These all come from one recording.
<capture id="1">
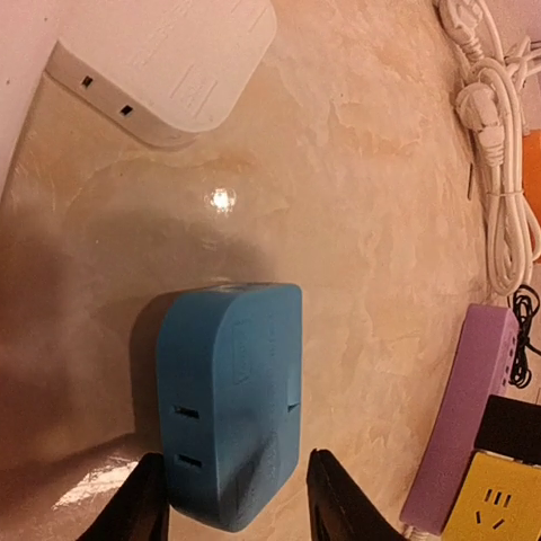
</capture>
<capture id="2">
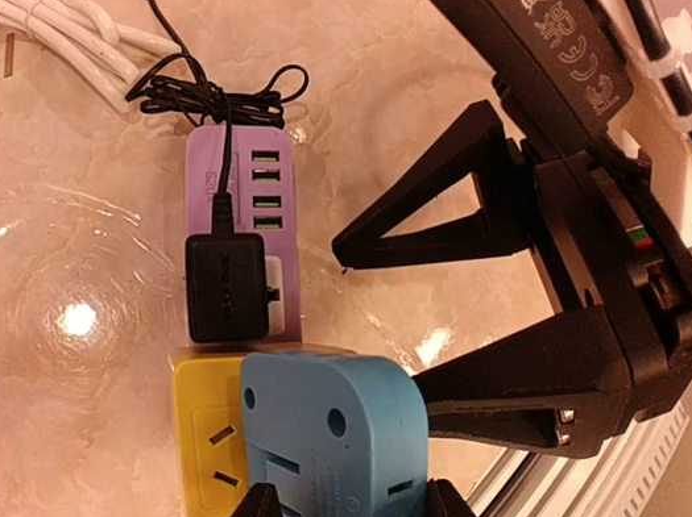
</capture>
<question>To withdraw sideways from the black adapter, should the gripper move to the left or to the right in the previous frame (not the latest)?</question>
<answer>left</answer>
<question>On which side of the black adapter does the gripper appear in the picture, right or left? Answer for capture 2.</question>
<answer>right</answer>
